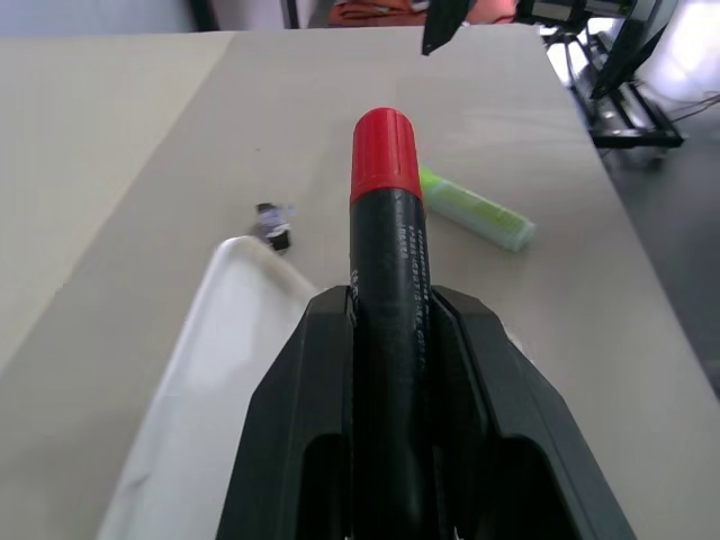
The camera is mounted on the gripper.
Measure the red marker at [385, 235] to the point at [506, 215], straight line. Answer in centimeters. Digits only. 21.5
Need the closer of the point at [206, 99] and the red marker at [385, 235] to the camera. red marker at [385, 235]
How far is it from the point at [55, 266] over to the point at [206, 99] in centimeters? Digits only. 25.7
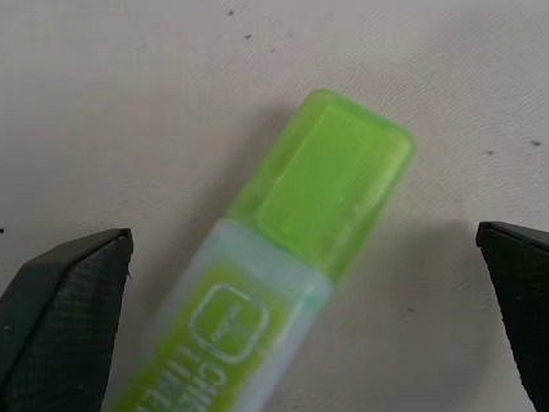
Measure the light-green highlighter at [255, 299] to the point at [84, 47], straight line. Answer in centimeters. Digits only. 7.8
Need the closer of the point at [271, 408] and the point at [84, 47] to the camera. point at [271, 408]
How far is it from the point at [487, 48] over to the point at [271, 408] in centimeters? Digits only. 9.2
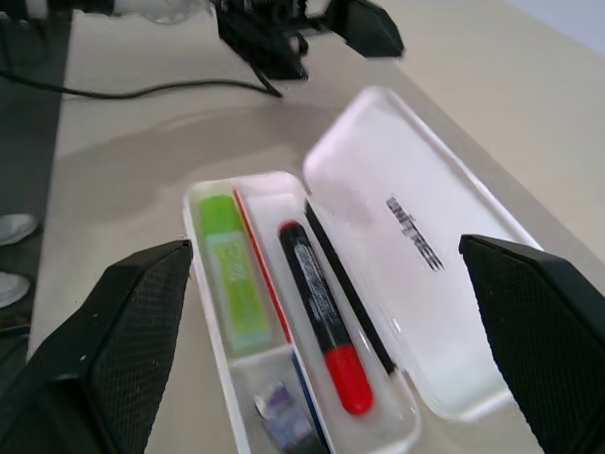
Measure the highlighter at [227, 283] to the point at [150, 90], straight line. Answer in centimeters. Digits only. 24.6
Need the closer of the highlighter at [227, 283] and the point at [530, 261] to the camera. point at [530, 261]
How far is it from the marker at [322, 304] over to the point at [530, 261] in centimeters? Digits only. 15.6
